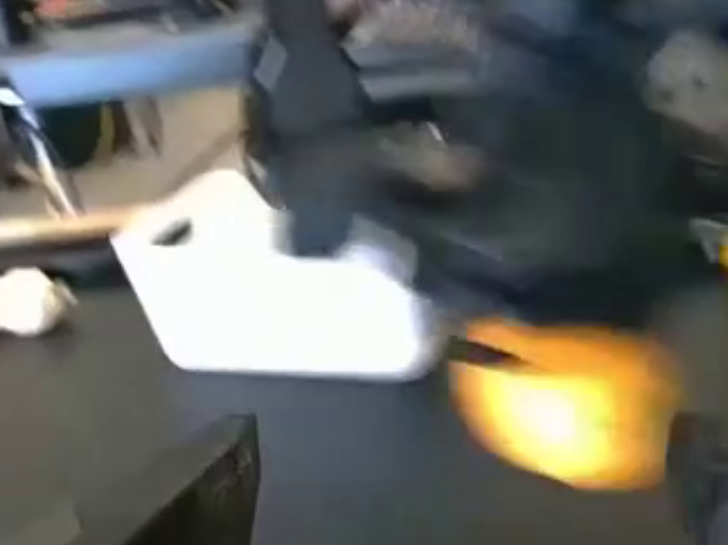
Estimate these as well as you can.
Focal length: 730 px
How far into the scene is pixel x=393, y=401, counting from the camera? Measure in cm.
39.4 cm
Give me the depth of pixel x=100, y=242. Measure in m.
0.638 m
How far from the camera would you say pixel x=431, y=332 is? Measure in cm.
41.5 cm
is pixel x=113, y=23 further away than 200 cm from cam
no
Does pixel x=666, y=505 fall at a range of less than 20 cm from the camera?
no
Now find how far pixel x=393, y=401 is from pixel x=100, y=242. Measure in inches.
14.0 in
